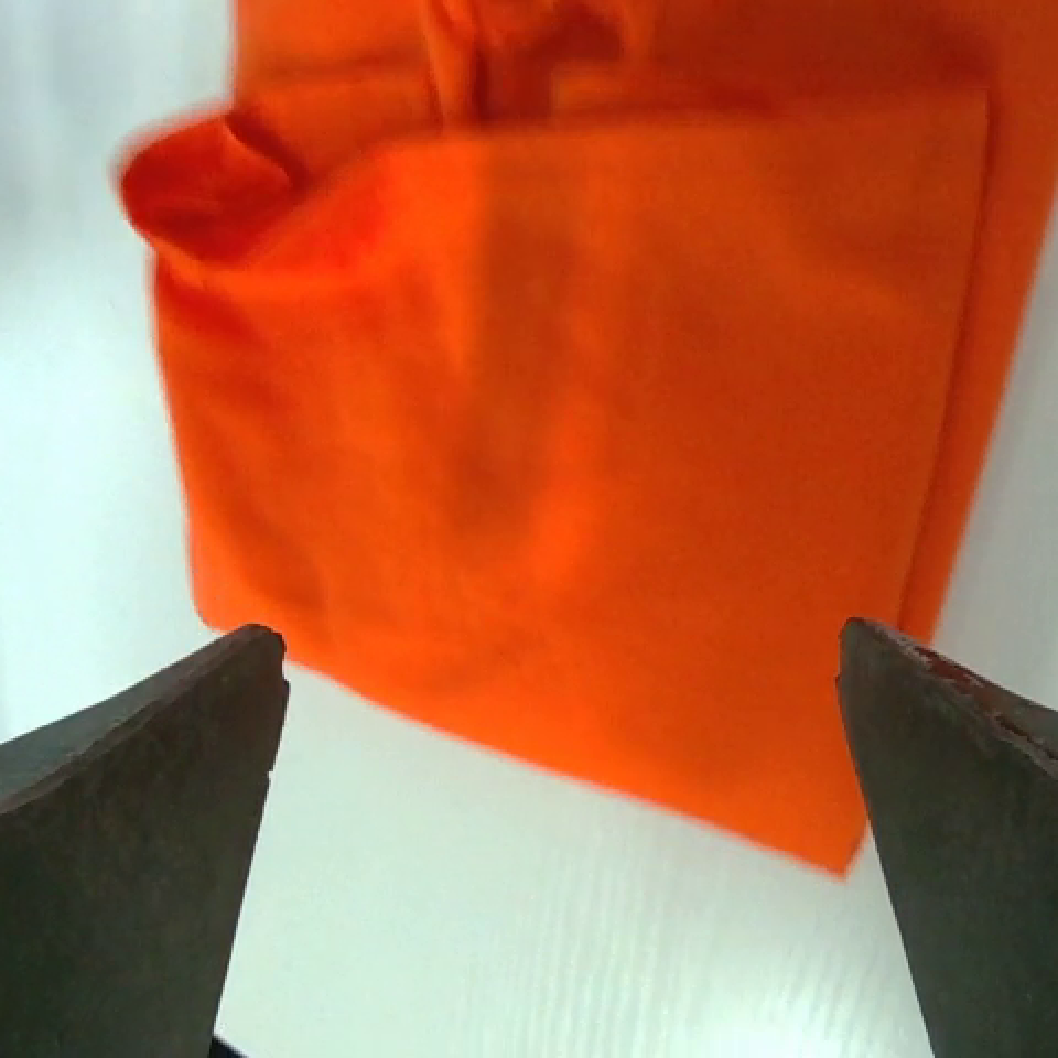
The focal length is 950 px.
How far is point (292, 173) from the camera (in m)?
0.257
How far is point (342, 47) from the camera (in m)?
0.256
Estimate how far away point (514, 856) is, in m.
0.293
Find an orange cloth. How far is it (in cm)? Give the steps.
Position in the image: (598, 247)
Edges: (133, 216), (986, 440)
Size in the image = sqrt((986 - 133)^2 + (440 - 216)^2) = 882 px
Real size ≈ 22.0 cm
Distance = focal length * real size / size in the image = 950 * 22.0 / 882 = 23.7 cm
